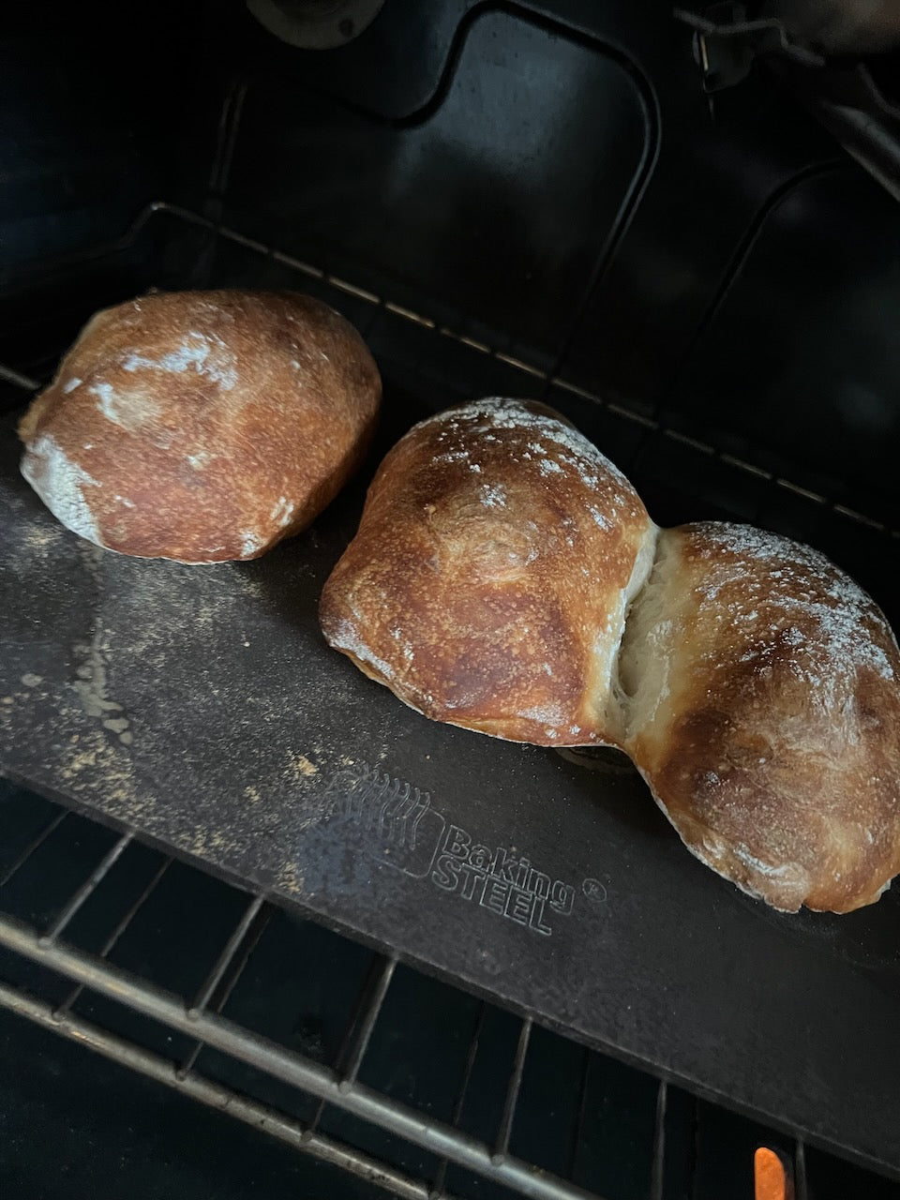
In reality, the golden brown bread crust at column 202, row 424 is 0.145 meters wide.
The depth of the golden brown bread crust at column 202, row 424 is 0.412 meters.
